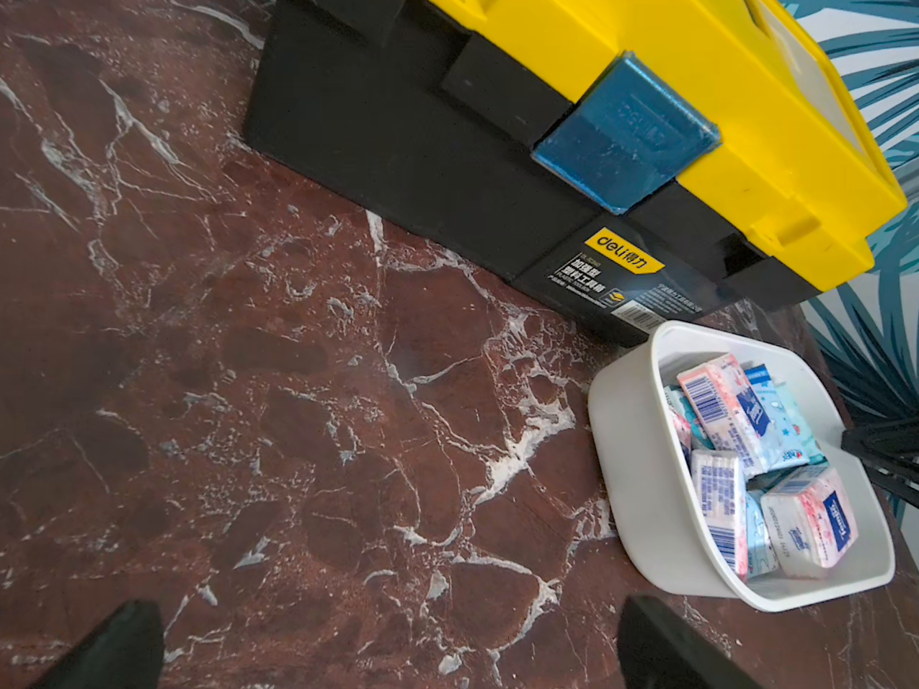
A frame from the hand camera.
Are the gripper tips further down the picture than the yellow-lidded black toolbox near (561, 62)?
Yes.
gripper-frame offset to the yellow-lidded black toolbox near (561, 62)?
Right by 7.3cm / up by 9.5cm / forward by 17.1cm.
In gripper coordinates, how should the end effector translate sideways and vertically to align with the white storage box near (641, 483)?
Right by 15.2cm / down by 11.6cm.
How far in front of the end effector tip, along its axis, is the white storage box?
16.3cm.
